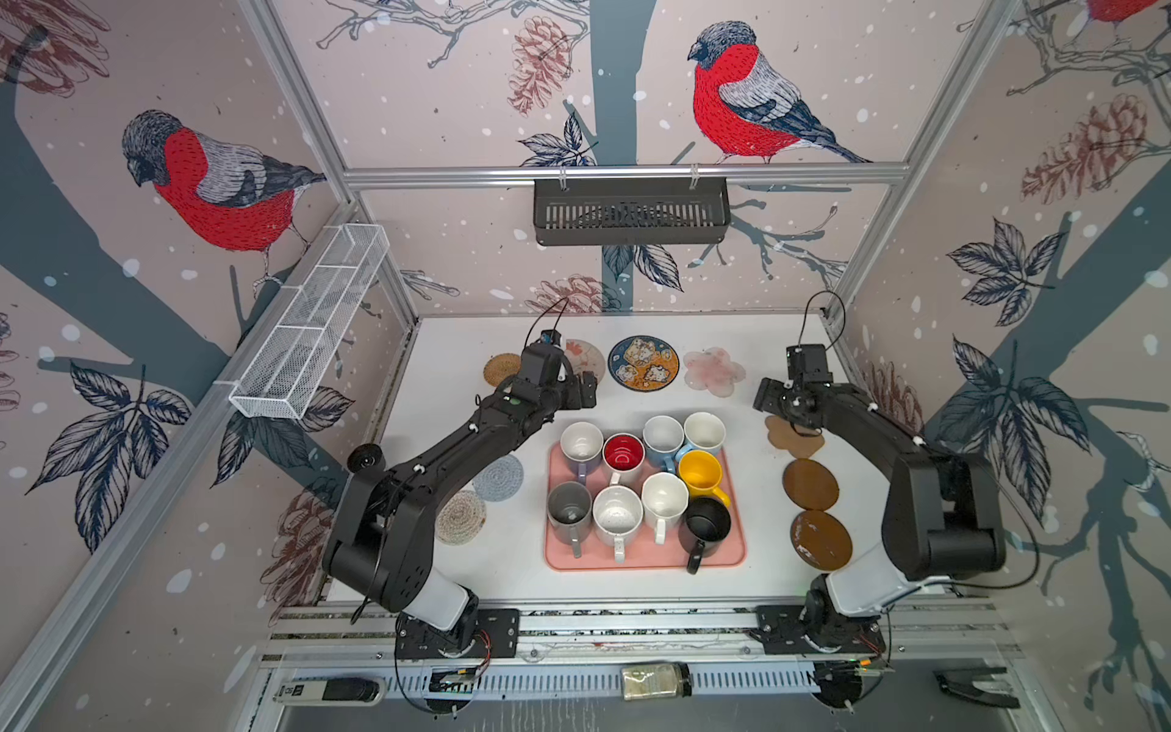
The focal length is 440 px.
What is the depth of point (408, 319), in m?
1.25
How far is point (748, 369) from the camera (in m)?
1.11
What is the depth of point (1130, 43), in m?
0.55
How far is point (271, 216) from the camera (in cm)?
77.6
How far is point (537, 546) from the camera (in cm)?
83.6
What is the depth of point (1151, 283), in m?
0.52
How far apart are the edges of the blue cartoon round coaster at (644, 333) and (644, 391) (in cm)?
17.3
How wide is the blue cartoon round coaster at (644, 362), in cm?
18.3
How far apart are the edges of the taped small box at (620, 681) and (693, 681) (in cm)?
11.0
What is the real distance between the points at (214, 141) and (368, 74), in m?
0.30
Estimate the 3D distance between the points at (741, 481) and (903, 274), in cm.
58.1
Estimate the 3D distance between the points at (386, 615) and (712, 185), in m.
1.03
